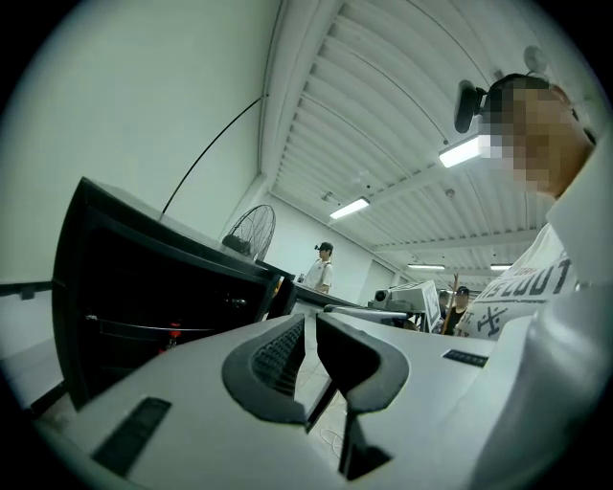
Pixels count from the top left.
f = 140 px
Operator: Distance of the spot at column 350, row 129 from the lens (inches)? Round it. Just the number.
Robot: 58
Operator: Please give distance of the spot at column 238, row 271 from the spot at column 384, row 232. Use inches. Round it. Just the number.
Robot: 145
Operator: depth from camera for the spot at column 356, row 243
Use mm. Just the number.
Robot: 4064
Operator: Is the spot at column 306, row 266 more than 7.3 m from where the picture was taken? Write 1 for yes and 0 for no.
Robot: 0
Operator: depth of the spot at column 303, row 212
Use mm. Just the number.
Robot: 3813
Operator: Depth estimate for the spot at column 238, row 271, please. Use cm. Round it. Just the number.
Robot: 23
